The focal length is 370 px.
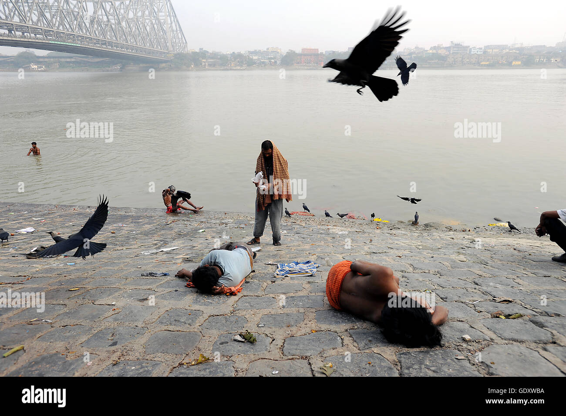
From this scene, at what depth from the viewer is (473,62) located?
72.1 m

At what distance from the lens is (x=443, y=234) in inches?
261

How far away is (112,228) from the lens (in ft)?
21.7

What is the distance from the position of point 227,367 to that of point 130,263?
8.69ft

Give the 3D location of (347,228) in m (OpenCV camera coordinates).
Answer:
(1.21, 0.38, 7.02)

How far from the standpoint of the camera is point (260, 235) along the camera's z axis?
5340 mm

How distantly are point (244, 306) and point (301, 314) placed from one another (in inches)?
19.6

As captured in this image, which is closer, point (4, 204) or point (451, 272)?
point (451, 272)

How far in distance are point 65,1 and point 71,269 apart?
71.0 m

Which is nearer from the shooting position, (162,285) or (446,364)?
(446,364)

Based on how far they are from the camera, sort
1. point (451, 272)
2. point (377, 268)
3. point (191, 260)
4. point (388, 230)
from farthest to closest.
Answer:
point (388, 230) → point (191, 260) → point (451, 272) → point (377, 268)

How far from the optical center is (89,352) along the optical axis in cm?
241

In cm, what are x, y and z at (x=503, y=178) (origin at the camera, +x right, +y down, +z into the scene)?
(653, -88, 1108)

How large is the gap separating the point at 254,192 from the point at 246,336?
25.4 ft

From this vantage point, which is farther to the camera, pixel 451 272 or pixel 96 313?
pixel 451 272

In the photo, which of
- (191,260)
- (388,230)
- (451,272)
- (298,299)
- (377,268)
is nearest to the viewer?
(377,268)

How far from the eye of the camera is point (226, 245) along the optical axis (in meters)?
4.02

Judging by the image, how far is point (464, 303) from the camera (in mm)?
3055

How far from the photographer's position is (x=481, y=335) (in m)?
2.52

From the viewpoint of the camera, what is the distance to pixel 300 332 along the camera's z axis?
2676 mm

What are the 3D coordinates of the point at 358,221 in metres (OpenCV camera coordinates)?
(1.58, 0.28, 7.87)

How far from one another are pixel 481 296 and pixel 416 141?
1399 cm

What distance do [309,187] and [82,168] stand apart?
784cm
